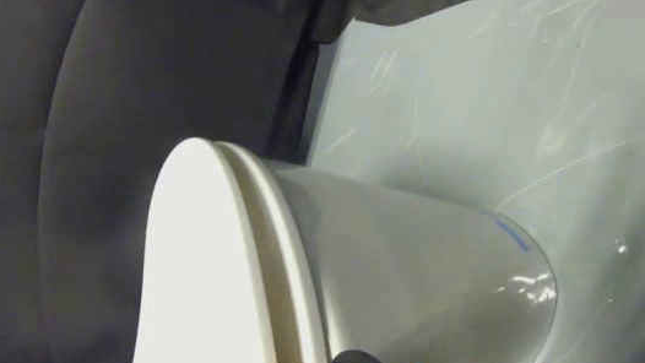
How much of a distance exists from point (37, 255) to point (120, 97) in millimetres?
374

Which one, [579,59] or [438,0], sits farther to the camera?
[438,0]

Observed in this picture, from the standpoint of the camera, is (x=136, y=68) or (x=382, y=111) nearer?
(x=136, y=68)

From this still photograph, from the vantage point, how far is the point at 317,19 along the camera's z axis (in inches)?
32.41

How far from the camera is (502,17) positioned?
562 millimetres

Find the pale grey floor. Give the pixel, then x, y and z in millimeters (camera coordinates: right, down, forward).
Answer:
(620, 119), at (384, -106, 415)

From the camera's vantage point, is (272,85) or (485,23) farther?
(272,85)

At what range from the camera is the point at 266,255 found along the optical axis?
0.21 meters

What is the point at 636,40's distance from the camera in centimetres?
39.2

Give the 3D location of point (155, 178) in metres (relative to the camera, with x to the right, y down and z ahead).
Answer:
(-0.318, -0.013, 0.718)

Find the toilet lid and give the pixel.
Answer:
(204, 290)

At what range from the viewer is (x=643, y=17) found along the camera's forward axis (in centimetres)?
37.9

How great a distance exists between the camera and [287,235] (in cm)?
20.8

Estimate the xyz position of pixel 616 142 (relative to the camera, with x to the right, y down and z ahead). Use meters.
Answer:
(0.376, -0.069, 0.419)

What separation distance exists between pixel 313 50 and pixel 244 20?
0.23 metres

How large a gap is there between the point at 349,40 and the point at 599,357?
829mm

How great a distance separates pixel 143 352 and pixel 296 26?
2.286 ft

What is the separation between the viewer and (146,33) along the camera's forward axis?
593 mm

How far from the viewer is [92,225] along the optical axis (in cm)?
67.1
